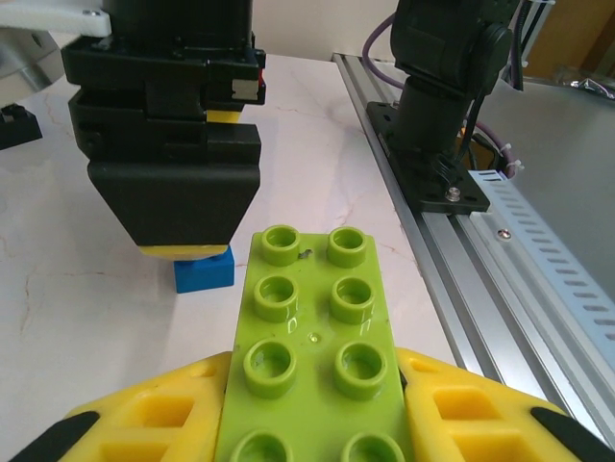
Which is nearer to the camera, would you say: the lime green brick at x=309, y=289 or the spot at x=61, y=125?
lime green brick at x=309, y=289
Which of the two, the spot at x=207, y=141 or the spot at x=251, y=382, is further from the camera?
spot at x=207, y=141
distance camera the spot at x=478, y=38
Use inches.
11
